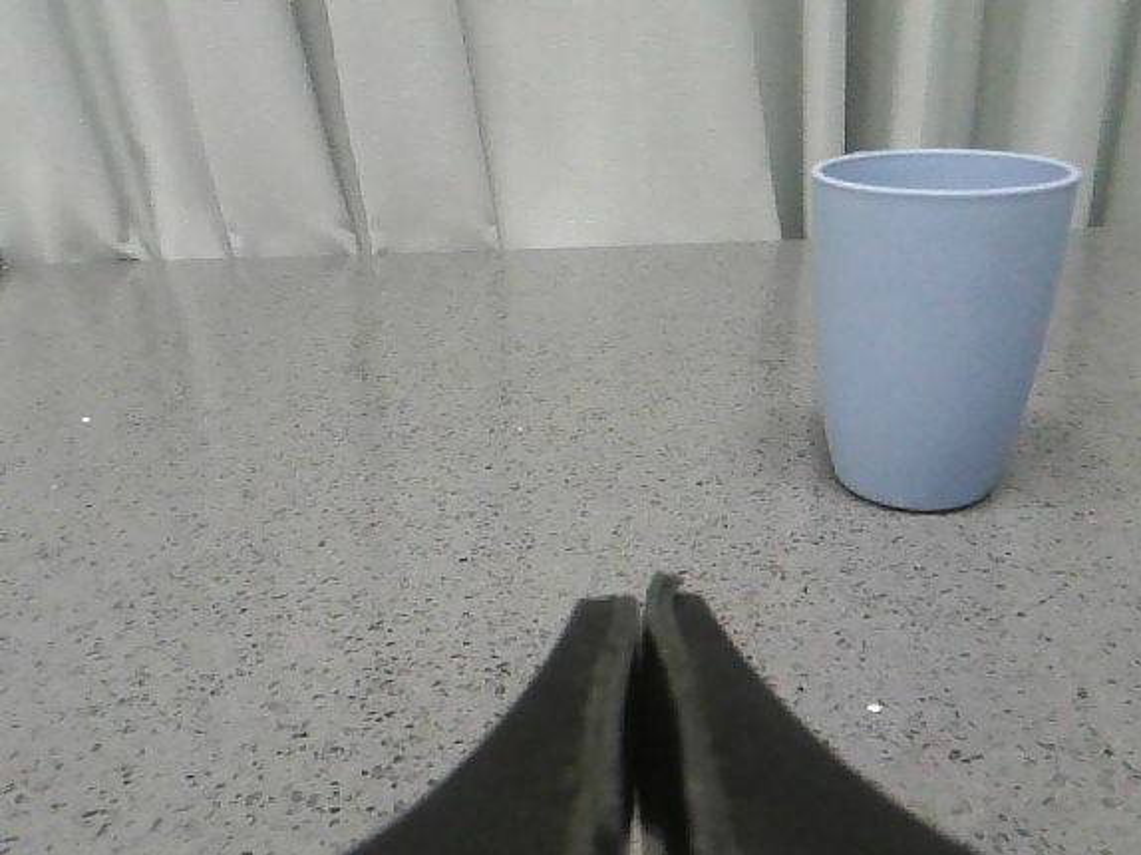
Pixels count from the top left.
Quick check: width of the blue cup?
About 2.6 in
How far does the blue cup extend at its longest?
About 4.7 in
